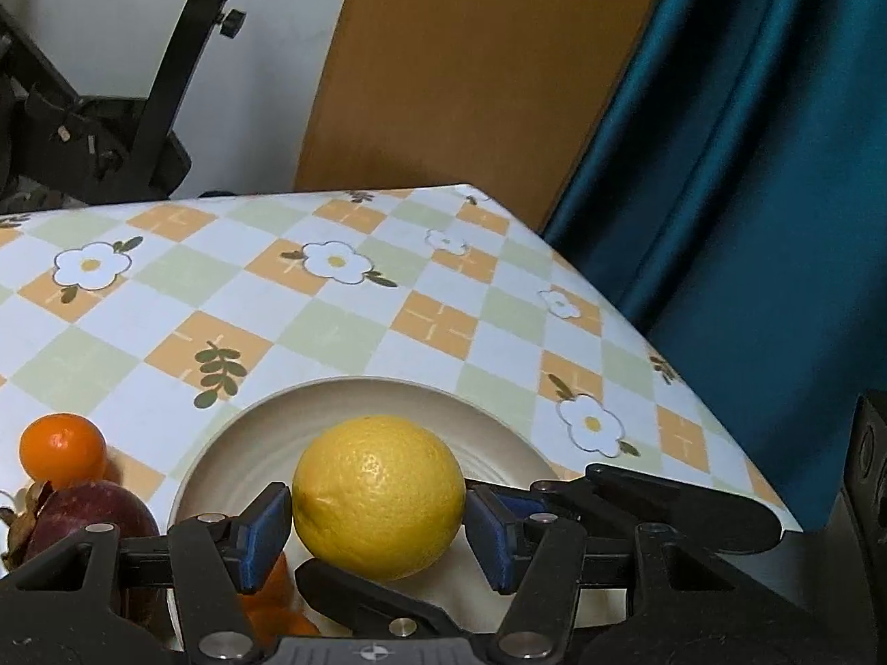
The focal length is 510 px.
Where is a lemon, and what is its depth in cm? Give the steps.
Location: (376, 490)
Endpoints: (349, 570), (407, 420)
Apparent size = sqrt((407 - 349)^2 + (570 - 420)^2) = 161 px
True size ≈ 4.8 cm
Distance from the camera = focal length * true size / apparent size = 510 * 4.8 / 161 = 15.2 cm
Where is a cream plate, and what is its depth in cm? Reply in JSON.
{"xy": [258, 450], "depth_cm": 22.9}
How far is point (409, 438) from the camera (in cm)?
15.0
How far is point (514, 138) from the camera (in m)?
0.535
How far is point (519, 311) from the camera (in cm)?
40.8
